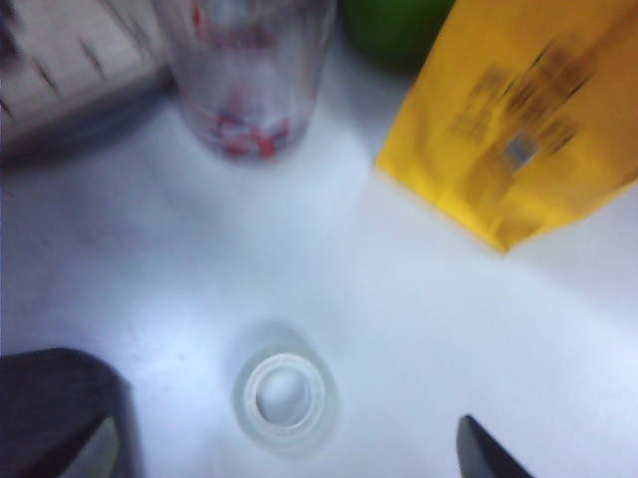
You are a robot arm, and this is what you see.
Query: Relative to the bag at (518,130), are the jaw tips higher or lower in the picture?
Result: In the picture, the jaw tips appear lower than the bag at (518,130).
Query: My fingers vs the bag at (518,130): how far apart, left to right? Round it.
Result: Right 9 centimetres.
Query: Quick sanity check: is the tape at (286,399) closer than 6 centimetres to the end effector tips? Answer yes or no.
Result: No.
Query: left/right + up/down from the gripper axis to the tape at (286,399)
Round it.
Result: Left 1 centimetre, down 9 centimetres.
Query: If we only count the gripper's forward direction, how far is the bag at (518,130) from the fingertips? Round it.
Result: 13 centimetres.
